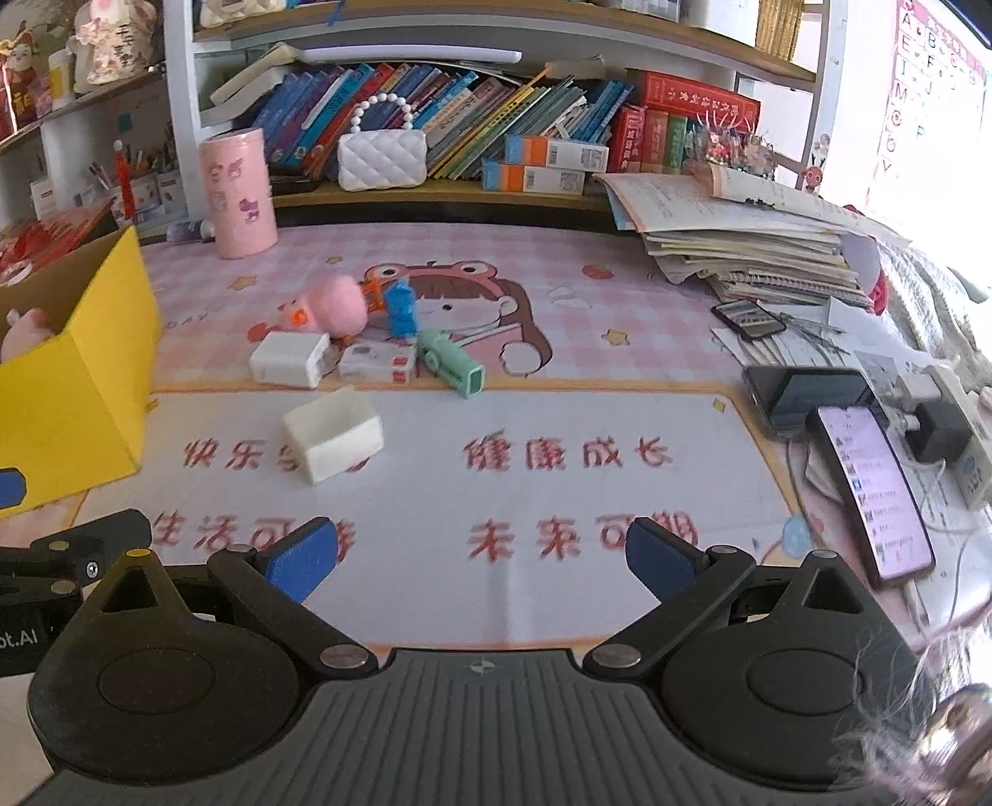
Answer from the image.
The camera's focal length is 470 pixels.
Does the width of the white block located at (x=332, y=432) exceed 0.12 m?
no
Who's closer to the camera, the white quilted handbag located at (x=390, y=158) or the pink toy located at (x=335, y=309)?
the pink toy
what depth is the white block located at (x=332, y=432) at
0.259 m
